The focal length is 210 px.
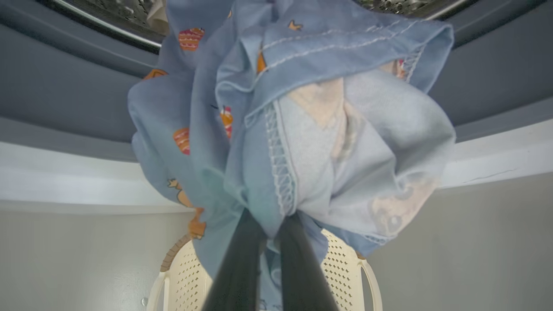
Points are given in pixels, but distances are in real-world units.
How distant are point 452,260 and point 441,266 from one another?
3.4 cm

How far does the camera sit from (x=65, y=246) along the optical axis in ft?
1.12

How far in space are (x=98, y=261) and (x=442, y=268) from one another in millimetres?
648

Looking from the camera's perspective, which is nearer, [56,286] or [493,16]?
[493,16]

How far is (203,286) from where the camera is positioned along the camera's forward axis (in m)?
0.36

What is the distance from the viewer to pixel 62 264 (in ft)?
1.09

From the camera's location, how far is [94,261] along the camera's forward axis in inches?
13.49

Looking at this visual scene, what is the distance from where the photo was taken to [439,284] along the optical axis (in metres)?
0.40

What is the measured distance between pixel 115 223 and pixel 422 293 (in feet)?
1.93

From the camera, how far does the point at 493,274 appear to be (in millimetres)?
424

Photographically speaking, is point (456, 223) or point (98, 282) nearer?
point (98, 282)

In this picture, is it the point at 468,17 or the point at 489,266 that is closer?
the point at 468,17

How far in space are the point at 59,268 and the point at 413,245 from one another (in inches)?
25.67

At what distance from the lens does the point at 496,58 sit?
22.2 cm

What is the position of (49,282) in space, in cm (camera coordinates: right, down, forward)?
(-37.4, 21.8, 32.3)

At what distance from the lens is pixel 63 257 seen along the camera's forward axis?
337mm

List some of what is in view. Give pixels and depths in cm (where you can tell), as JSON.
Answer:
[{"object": "basket", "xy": [341, 258], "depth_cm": 32.3}, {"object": "steel drum", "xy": [121, 11]}, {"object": "clothes", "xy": [302, 130]}]

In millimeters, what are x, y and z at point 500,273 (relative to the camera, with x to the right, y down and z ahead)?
(495, 267, 427)
